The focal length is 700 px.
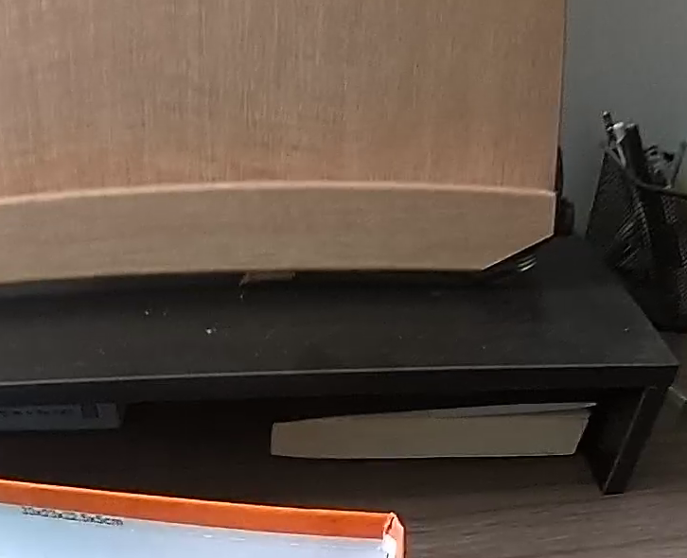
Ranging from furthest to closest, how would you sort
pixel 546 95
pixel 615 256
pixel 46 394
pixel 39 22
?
pixel 615 256 → pixel 546 95 → pixel 39 22 → pixel 46 394

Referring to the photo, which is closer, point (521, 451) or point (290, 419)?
point (290, 419)

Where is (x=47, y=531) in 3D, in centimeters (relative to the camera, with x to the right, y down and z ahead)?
(-10.7, 8.8, 22.6)

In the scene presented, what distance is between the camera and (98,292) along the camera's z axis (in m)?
0.279

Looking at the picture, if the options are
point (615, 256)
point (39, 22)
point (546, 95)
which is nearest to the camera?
point (39, 22)

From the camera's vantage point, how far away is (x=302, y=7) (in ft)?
0.883

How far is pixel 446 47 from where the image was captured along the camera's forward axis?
0.280 metres

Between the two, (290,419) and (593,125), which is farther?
(593,125)

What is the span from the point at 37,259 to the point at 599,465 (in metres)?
0.262

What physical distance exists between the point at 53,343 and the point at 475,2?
0.216 m

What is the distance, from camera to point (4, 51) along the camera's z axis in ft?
0.842

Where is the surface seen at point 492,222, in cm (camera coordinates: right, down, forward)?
(6.1, -2.4, 28.9)

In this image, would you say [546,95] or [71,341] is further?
[546,95]

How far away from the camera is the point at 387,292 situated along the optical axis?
0.947 ft

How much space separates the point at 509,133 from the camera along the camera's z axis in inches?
11.55

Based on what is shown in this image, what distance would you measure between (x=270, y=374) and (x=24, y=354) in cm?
9.4

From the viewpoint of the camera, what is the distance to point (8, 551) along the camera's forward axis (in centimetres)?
23.2

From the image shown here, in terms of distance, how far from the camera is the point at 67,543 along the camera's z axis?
0.748 ft

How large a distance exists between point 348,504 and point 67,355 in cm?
13.2

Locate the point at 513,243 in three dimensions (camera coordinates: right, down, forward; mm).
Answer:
(71, -16, 292)

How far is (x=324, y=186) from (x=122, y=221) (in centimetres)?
8.0

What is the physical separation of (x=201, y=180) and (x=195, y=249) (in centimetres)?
2.9

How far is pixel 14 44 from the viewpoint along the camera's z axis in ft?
0.842
